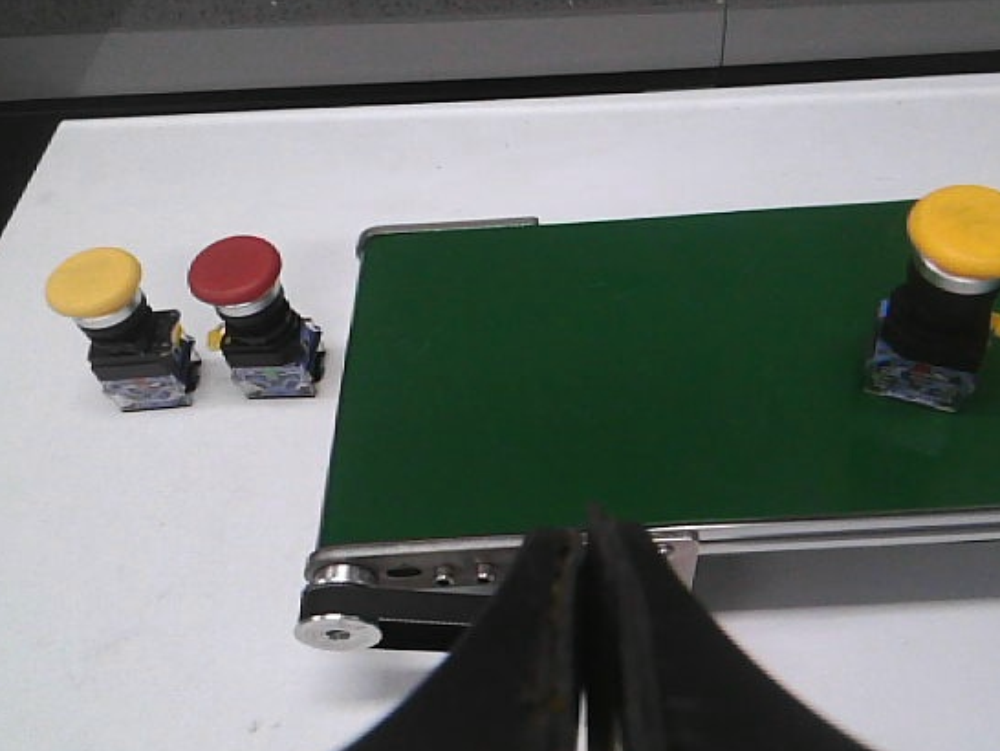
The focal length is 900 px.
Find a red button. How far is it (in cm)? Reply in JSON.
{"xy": [239, 268], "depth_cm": 37.6}
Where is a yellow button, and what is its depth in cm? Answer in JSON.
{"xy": [975, 231], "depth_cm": 27.7}
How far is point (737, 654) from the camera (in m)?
0.084
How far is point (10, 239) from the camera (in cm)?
50.5
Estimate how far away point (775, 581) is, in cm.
36.0
